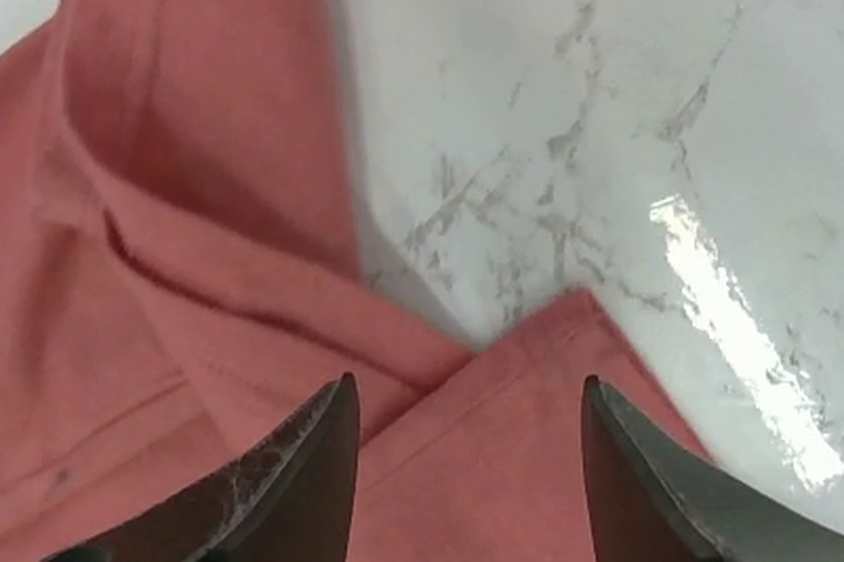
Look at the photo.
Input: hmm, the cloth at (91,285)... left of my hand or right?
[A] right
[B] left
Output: [B]
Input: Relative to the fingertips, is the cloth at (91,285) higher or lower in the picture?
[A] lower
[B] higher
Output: [B]
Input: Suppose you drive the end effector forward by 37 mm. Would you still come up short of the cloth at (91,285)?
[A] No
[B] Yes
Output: [B]
